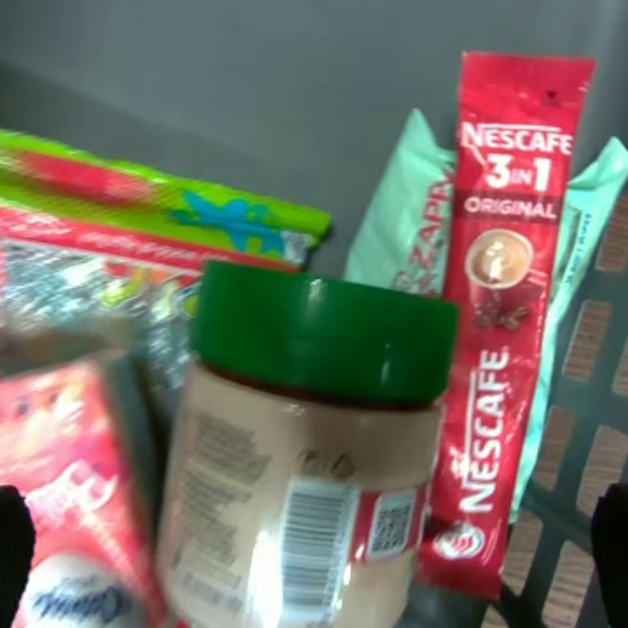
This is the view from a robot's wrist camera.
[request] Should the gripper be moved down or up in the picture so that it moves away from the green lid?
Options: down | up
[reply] down
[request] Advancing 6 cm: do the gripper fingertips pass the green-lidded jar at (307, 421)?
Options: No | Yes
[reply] Yes
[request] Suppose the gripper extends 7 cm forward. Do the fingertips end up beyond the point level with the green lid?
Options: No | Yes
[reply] Yes
